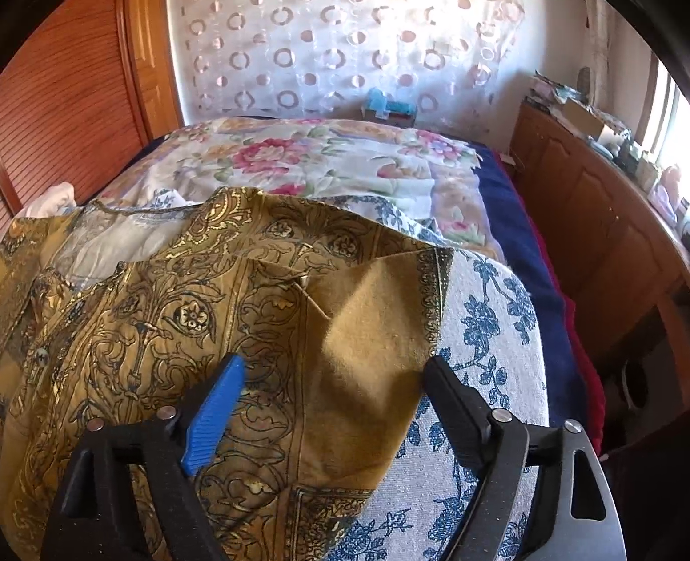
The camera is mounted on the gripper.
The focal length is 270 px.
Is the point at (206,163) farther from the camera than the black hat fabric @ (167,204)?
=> I don't see any black hat fabric in this image.
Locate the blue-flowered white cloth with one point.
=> (488,347)
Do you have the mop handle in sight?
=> No.
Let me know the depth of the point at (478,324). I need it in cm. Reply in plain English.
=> Around 14 cm.
